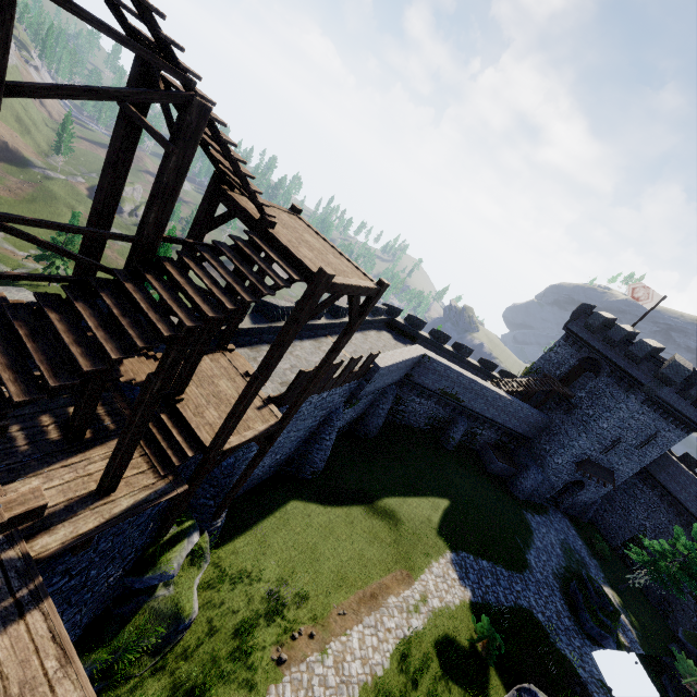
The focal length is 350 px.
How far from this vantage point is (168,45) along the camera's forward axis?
15.1 feet

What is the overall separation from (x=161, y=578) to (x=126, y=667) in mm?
2275

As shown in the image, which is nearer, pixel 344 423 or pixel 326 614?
pixel 326 614

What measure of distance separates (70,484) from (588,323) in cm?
3932

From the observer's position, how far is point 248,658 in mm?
12109

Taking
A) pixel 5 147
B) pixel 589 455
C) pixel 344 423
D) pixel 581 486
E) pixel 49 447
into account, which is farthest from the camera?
pixel 5 147

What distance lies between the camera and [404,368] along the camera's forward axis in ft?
83.1

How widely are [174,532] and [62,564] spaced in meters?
4.38

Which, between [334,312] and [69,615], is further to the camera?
[334,312]

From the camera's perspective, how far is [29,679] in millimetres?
5332

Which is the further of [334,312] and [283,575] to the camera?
[334,312]

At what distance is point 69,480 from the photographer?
305 inches

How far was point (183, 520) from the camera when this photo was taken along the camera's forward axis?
12.4 m

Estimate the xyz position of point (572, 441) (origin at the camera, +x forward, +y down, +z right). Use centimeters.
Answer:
(3120, 834, 2004)

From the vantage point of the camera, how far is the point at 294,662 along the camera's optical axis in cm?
1246

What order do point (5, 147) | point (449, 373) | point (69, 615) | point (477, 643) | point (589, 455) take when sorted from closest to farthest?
1. point (69, 615)
2. point (477, 643)
3. point (449, 373)
4. point (589, 455)
5. point (5, 147)

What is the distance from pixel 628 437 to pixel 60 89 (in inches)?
1600

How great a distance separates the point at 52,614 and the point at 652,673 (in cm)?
4201

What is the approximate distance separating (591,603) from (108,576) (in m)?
29.5

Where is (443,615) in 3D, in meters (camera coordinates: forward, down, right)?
(17.44, 13.38, 4.77)

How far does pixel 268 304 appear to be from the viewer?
16328mm

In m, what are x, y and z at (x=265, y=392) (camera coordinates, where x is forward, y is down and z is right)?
(13.99, 1.77, -3.35)

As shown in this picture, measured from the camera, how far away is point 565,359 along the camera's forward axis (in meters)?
34.9
